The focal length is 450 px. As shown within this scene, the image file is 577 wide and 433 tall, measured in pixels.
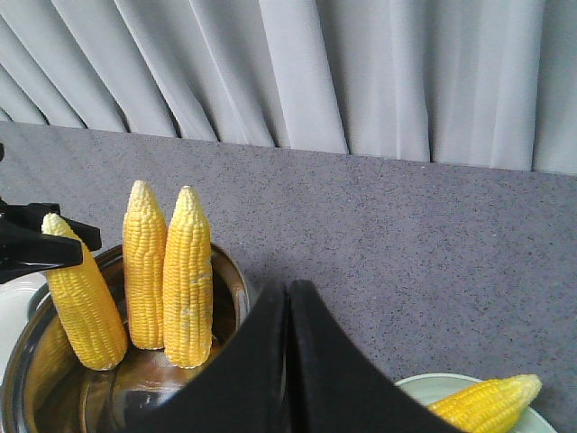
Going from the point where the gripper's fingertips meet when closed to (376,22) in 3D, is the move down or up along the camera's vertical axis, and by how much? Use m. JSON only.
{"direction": "up", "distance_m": 0.245}

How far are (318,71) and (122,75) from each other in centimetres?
36.5

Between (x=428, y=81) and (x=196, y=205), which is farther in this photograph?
(x=428, y=81)

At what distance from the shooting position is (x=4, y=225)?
0.371m

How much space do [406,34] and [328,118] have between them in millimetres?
178

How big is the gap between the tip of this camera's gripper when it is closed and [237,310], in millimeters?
299

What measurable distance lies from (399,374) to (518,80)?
345 millimetres

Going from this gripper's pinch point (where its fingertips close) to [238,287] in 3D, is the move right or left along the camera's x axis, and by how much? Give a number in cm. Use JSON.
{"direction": "left", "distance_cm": 4.7}

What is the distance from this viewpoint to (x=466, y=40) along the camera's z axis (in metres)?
0.504

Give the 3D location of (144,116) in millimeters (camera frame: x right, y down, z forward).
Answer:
(-268, -162, 835)

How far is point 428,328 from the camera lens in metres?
0.483

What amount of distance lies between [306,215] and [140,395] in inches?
12.15

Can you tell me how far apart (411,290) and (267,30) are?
0.371 metres

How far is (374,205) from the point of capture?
2.041 ft

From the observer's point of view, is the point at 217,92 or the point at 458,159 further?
the point at 217,92

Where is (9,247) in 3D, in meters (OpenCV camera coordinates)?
(-0.221, 0.035, 0.357)

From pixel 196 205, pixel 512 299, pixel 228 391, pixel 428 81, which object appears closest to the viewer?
pixel 228 391

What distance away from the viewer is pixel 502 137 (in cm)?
56.6

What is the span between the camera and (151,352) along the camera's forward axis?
48.2 centimetres

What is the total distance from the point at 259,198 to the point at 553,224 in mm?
391

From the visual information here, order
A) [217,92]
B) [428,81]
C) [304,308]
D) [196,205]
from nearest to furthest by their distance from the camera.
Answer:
[304,308] → [196,205] → [428,81] → [217,92]

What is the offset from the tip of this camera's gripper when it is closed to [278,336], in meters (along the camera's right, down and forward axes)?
(-0.002, -0.004, -0.033)

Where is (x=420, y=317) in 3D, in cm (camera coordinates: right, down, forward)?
(14.6, 12.7, 49.4)

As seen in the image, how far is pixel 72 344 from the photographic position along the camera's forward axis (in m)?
0.457

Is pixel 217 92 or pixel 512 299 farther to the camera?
pixel 217 92

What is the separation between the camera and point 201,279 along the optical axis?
42.2 cm

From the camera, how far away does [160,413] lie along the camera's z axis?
0.200ft
